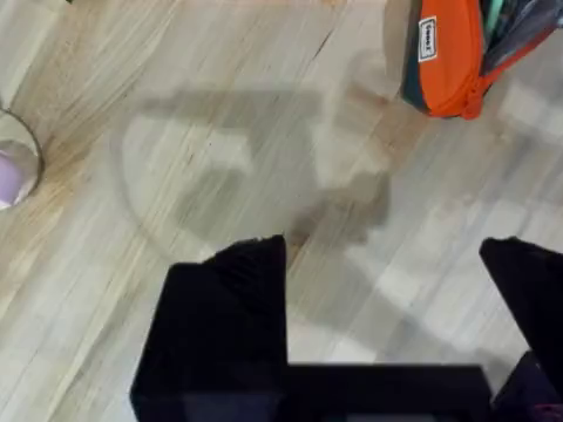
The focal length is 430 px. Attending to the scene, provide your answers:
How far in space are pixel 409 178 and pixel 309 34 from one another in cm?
18.1

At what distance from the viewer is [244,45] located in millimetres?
426

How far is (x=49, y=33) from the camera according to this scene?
0.413 metres

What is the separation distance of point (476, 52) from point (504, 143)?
140 millimetres

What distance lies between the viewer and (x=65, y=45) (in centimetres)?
41.5

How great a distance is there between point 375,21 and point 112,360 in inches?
17.52

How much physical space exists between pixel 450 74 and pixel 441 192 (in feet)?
0.424

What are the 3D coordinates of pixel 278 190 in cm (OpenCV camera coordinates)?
(-0.3, -2.1, 44.5)

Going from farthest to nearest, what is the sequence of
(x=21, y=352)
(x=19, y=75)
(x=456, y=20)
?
(x=21, y=352), (x=19, y=75), (x=456, y=20)

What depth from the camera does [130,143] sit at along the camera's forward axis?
0.429m

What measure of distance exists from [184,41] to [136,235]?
199mm

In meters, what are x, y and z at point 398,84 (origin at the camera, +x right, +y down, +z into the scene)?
(0.121, -0.130, 0.441)

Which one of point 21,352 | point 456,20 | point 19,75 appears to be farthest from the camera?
point 21,352

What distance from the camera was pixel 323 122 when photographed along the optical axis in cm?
44.0

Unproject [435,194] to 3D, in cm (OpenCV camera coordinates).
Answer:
(16.6, -1.8, 45.8)

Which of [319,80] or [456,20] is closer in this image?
[456,20]

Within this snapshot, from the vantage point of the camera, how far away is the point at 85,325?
447mm

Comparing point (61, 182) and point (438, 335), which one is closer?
point (61, 182)

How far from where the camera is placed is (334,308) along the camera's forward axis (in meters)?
0.464

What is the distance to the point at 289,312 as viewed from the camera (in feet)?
1.509

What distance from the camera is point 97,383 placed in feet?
1.491

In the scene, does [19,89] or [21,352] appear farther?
[21,352]
